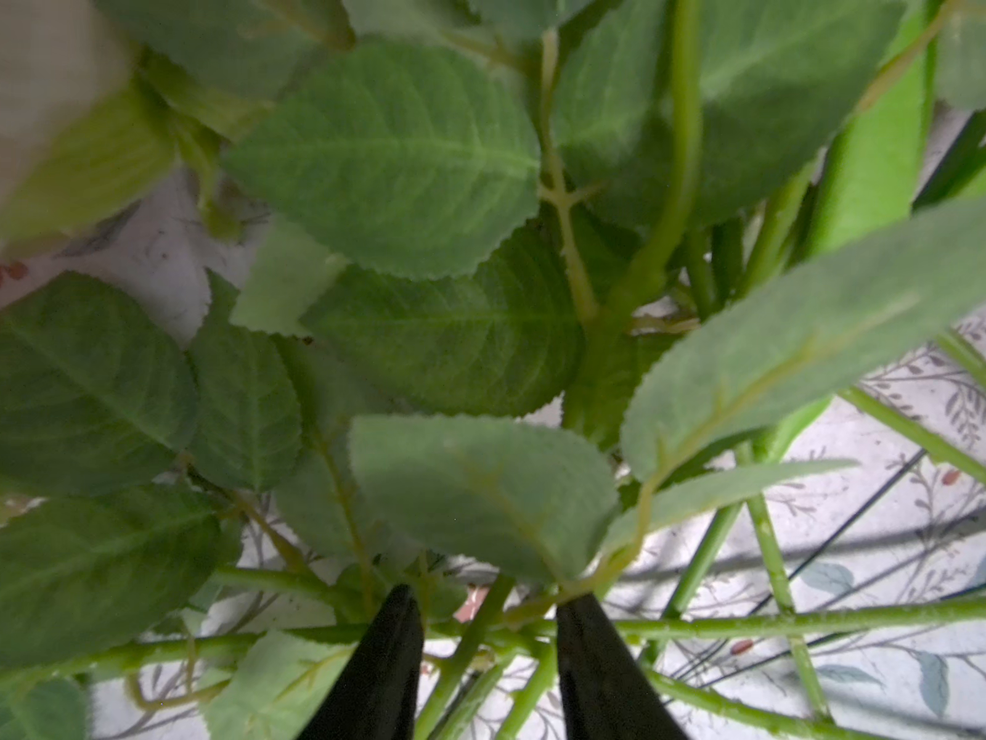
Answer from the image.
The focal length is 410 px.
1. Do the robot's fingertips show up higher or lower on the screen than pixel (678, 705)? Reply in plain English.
In the picture, the robot's fingertips appear higher than pixel (678, 705).
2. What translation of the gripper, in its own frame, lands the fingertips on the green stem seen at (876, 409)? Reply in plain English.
The move that takes the tool tip to the green stem seen at (876, 409), in its own frame, is 116 mm to the right, 23 mm up and 42 mm forward.
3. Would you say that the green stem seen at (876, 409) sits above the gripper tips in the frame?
Yes.
